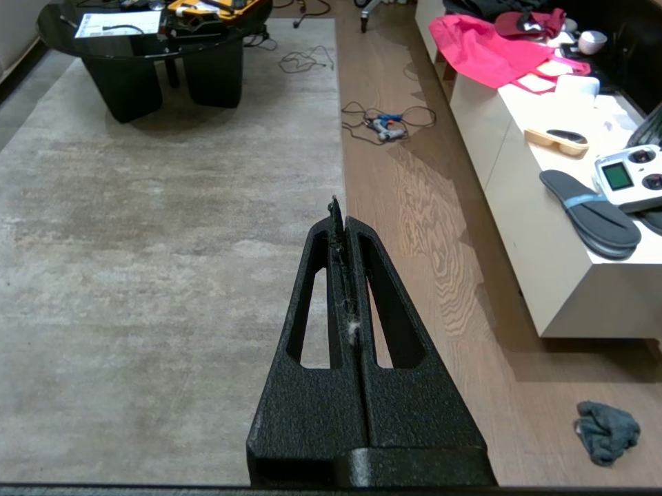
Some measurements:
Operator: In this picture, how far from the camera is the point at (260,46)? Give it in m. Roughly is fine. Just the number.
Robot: 2.46
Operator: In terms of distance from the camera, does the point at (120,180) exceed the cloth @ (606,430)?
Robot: Yes
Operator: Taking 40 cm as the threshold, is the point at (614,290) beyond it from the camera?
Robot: Yes
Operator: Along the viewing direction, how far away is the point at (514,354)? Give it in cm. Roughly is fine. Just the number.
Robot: 124
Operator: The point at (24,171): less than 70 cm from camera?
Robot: No
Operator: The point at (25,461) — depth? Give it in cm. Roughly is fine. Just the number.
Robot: 98
